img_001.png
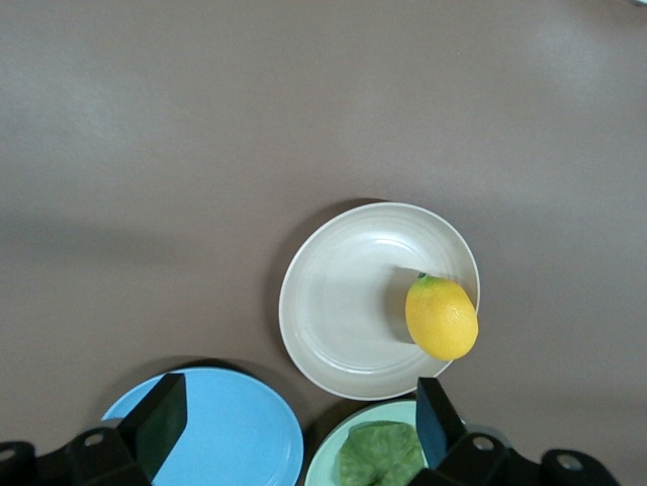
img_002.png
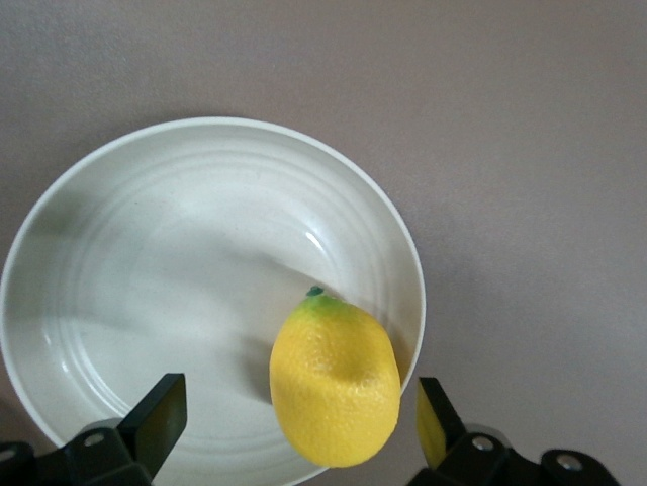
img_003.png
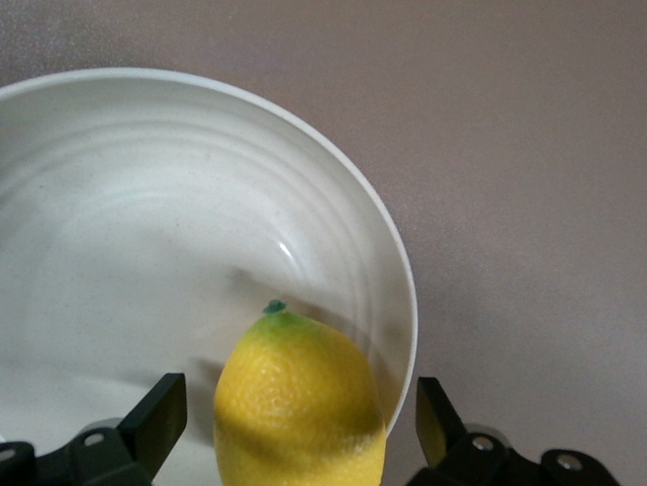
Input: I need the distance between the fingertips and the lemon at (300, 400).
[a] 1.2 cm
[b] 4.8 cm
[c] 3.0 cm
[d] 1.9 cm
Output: [b]
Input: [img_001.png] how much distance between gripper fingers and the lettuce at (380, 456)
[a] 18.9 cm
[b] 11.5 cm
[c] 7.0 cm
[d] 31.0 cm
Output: [d]
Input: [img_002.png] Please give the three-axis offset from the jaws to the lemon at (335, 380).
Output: Right: 1.4 cm, up: 0.7 cm, forward: 0.0 cm
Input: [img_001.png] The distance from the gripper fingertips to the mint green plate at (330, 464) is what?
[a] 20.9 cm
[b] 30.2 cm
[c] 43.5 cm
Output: [b]
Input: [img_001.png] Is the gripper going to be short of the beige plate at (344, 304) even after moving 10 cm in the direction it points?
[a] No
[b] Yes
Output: [b]
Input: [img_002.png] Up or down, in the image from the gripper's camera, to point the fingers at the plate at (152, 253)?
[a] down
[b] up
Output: [b]
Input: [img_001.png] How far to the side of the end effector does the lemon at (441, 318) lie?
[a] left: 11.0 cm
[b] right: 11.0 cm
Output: [b]
